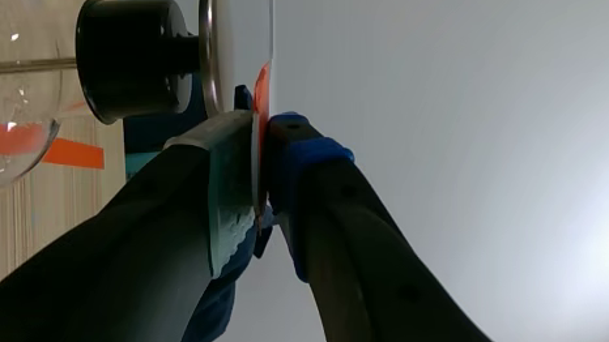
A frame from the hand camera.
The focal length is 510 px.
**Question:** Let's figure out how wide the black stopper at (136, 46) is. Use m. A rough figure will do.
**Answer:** about 0.03 metres

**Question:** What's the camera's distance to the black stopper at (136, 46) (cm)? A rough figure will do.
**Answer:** about 14 centimetres

